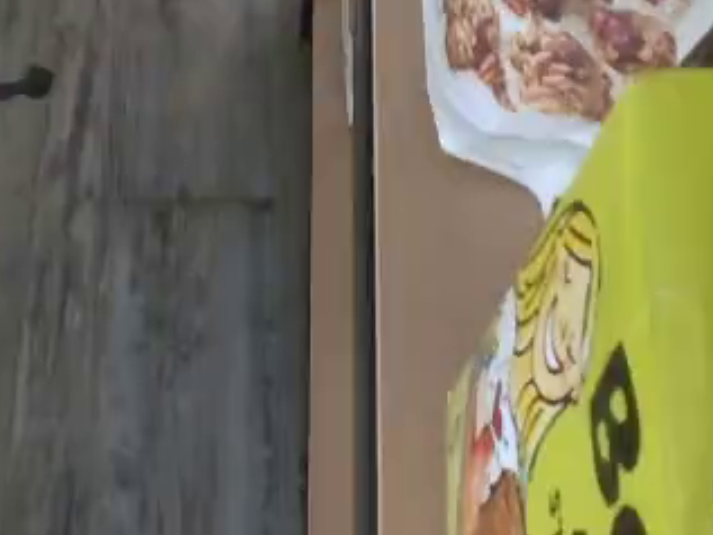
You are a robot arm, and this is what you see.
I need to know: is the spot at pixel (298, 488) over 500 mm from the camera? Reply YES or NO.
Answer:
YES.
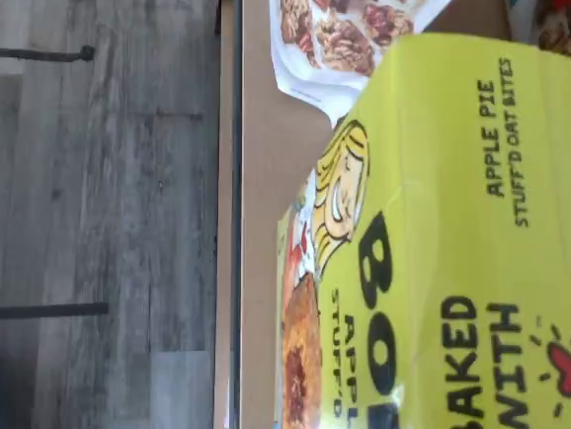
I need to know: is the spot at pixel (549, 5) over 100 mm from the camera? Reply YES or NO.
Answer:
YES.
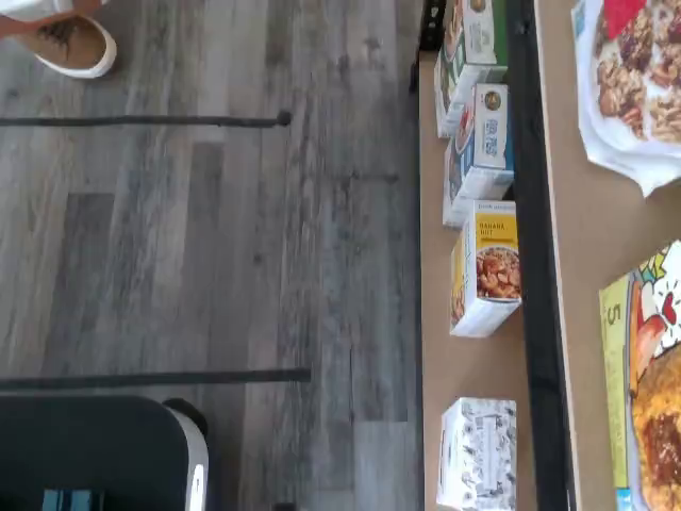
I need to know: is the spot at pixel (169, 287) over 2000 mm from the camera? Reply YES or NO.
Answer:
NO.
